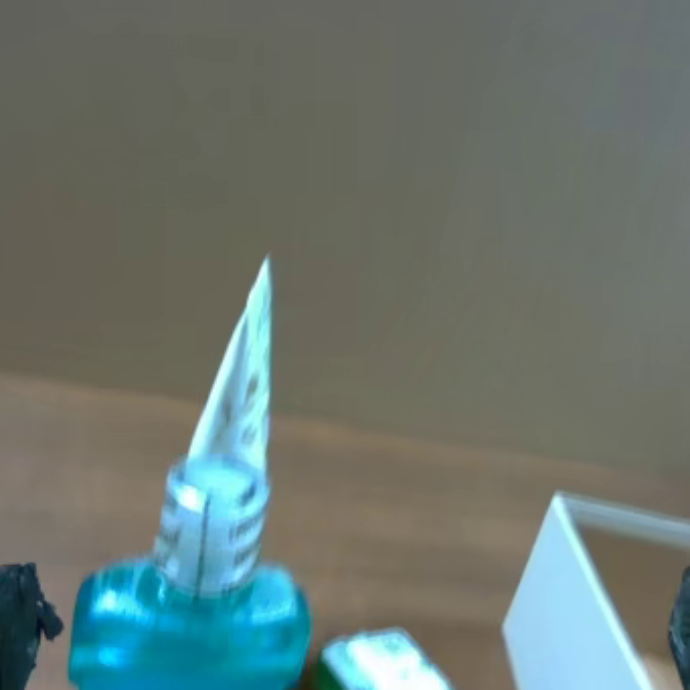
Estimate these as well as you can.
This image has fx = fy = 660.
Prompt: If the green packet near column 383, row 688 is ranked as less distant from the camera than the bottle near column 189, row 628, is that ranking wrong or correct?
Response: wrong

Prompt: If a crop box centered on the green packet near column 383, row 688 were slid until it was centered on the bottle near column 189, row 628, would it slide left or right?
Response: left

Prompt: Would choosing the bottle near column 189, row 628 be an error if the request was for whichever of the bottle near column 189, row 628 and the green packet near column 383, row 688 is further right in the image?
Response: yes

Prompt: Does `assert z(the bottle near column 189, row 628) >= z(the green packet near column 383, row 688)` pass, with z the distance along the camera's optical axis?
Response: no

